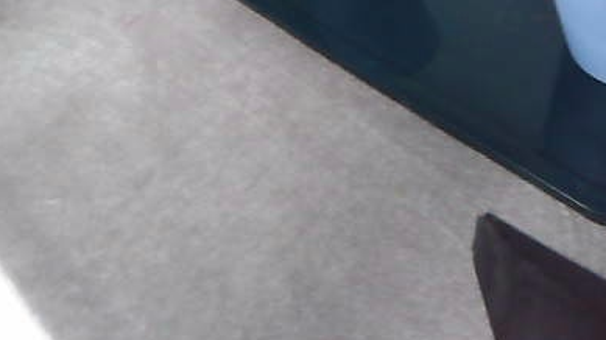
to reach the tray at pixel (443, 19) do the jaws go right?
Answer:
yep
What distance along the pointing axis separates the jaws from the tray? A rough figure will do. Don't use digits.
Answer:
twenty-three centimetres
